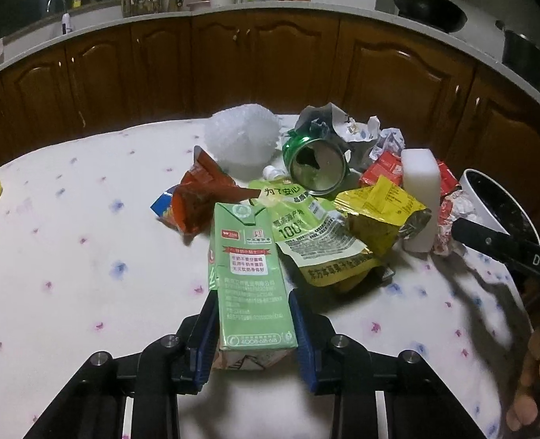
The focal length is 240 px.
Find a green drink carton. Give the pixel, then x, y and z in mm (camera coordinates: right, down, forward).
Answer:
[250,276], at (-9, 25, 105)

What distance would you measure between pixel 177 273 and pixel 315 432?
0.440 feet

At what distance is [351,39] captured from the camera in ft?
2.005

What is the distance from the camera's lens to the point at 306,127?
21.8 cm

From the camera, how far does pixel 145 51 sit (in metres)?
0.946

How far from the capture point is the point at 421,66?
0.512 meters

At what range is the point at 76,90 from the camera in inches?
30.89

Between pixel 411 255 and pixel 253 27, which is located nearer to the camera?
pixel 411 255

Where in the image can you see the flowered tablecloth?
(67, 260)

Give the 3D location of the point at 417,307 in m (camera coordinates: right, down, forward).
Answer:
(0.114, 0.064, 0.153)

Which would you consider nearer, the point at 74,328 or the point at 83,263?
the point at 74,328

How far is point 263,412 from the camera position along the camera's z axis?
97mm

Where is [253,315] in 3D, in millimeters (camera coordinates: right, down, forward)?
(-6, 38, 92)

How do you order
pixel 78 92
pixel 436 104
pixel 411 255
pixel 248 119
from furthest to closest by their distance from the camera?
pixel 78 92
pixel 436 104
pixel 248 119
pixel 411 255

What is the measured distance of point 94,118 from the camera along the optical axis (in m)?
0.945

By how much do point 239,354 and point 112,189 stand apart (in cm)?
21.3

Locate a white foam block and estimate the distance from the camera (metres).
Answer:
[420,196], 0.158 metres

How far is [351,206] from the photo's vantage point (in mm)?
147

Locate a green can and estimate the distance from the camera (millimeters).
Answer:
(315, 165), 217 millimeters

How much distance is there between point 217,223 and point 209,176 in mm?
66

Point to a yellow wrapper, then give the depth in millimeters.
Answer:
(379, 213), 141 millimeters

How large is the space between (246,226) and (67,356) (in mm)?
144
